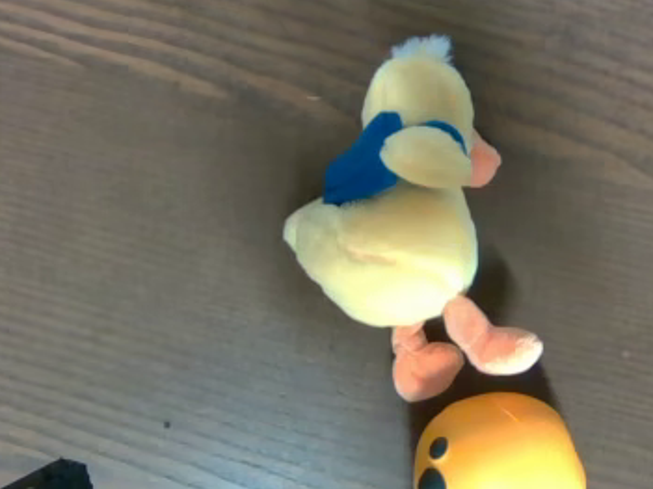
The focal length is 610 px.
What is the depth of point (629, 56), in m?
0.304
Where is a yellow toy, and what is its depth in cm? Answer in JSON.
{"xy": [380, 240], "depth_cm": 22.2}
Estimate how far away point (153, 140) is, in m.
0.287
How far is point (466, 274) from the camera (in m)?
0.235
